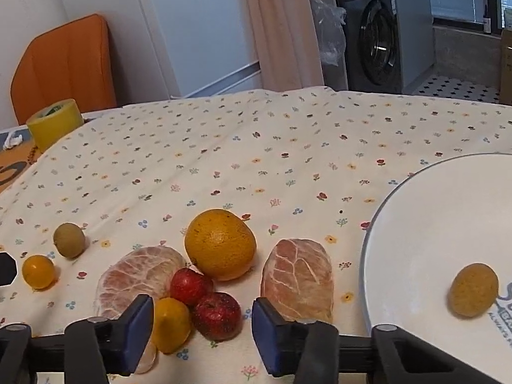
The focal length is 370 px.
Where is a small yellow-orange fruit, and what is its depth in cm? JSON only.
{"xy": [170, 325], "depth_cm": 18.8}
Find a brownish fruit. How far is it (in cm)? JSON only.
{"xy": [473, 288], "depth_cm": 14.1}
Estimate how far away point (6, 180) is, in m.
0.47
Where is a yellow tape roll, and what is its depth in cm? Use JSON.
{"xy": [54, 124], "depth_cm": 47.9}
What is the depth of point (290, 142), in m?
0.34
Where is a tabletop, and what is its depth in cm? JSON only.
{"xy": [291, 145], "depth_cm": 33.7}
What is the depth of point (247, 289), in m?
0.21
